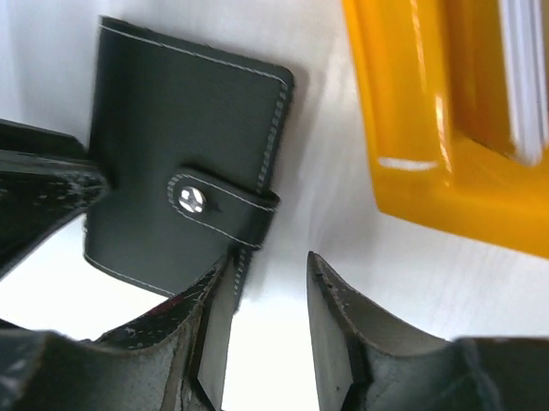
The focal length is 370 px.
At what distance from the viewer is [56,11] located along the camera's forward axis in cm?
15.5

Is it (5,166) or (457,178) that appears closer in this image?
(457,178)

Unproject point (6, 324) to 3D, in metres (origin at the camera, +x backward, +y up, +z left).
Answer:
(-0.234, -0.075, 0.169)

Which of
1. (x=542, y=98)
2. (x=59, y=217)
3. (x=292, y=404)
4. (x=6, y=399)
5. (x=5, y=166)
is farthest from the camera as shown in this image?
(x=292, y=404)

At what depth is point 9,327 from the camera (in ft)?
0.770

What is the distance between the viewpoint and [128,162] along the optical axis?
147mm

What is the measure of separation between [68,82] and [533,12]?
0.554 ft

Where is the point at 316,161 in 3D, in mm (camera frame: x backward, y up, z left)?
(-142, 17, -16)

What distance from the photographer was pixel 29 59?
166 mm

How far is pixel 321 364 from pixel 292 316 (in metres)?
0.061

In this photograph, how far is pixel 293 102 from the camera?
0.137 metres

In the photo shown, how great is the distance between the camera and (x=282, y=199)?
150 millimetres

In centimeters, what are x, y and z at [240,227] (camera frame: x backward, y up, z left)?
(-14.2, -0.9, 1.3)

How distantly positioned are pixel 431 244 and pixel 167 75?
113mm

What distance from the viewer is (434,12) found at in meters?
0.079

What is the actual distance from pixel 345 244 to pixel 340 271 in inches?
0.49

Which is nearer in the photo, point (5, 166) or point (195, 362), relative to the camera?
point (195, 362)

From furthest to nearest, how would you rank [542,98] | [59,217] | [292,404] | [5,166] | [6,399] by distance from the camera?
1. [292,404]
2. [59,217]
3. [5,166]
4. [542,98]
5. [6,399]

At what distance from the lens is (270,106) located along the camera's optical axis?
128 mm

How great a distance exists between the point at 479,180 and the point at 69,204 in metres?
0.138

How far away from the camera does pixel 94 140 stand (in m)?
0.151

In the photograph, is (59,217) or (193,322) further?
(59,217)

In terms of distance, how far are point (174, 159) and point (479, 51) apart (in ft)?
0.338
